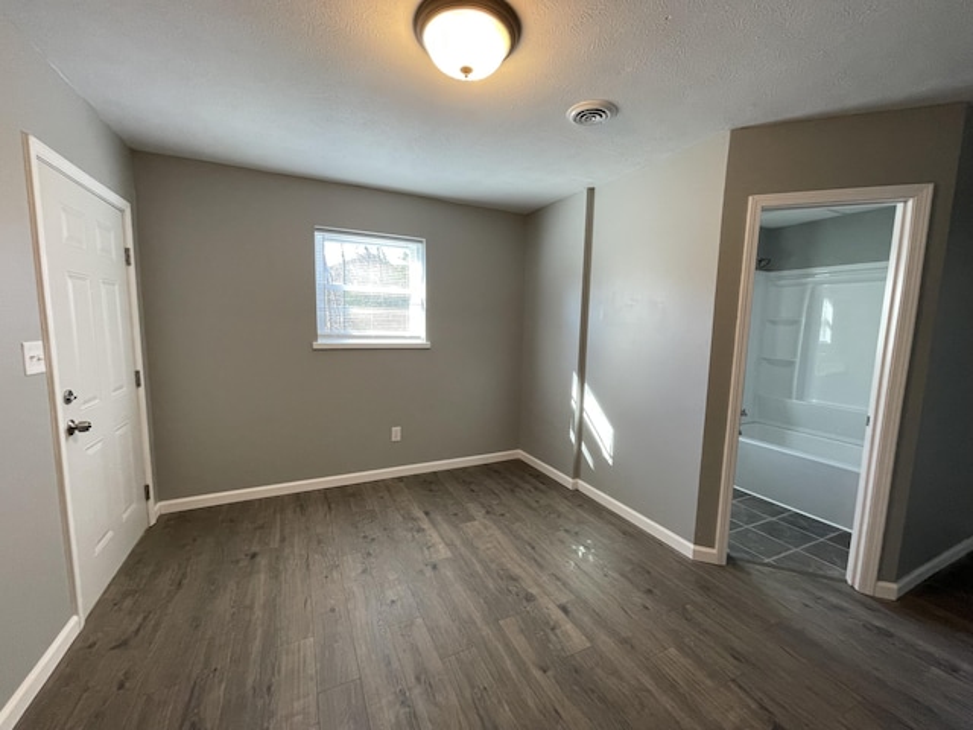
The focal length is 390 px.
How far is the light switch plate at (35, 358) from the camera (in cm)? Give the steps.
Opposite edges: (31, 341), (36, 375)
True size ~ 13.1 cm
Apparent size = sqrt((36 - 31)**2 + (375 - 341)**2) = 34 px
Depth = focal length * true size / apparent size = 390 * 13.1 / 34 = 150.3 cm
